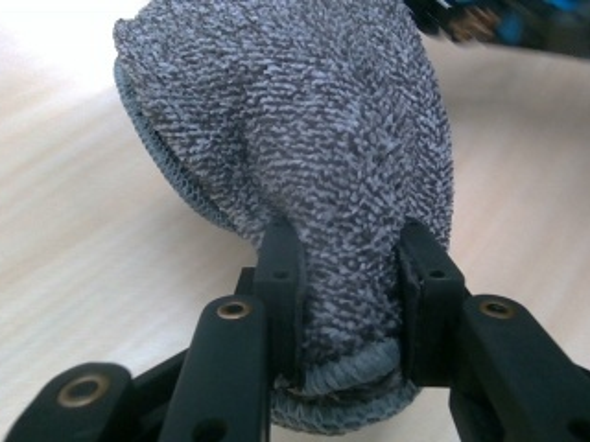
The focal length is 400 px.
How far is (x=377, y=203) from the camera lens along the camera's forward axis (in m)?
0.09

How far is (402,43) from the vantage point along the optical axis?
0.342 ft

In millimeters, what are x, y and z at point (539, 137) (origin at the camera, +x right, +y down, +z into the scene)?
(157, -54, 251)

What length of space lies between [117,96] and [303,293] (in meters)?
0.18

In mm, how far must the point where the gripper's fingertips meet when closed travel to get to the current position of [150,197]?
115

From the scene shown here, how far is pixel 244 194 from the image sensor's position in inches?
3.95

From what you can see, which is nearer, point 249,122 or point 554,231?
point 249,122

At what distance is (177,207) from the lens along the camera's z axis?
193 millimetres

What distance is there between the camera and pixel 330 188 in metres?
0.09

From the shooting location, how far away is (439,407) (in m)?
0.17

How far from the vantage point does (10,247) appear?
0.17 meters

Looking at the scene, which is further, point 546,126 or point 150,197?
point 546,126

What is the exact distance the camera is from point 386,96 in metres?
0.10

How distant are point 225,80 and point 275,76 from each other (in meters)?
0.01

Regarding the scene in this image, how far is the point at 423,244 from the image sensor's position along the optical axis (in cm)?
8.6

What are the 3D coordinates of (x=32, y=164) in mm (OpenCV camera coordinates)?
(-124, -27, 191)

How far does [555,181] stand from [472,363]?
0.22 m

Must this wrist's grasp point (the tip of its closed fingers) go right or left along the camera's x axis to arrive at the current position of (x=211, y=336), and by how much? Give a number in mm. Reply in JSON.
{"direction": "left", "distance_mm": 26}

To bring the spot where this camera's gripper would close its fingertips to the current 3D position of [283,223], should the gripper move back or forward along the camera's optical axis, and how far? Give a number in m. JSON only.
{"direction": "back", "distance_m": 0.018}

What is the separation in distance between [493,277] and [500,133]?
0.10 m

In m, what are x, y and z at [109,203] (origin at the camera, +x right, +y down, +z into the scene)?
(-0.086, -0.008, 0.189)

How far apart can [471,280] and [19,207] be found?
8.50 inches

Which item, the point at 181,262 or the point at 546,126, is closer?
the point at 181,262

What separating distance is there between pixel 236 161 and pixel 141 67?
0.106 feet

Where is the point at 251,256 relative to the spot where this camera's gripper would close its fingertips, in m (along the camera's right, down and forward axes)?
(-0.032, 0.009, 0.074)

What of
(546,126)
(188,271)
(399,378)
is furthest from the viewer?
(546,126)

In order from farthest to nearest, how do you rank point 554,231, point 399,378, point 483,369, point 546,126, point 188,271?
1. point 546,126
2. point 554,231
3. point 188,271
4. point 399,378
5. point 483,369
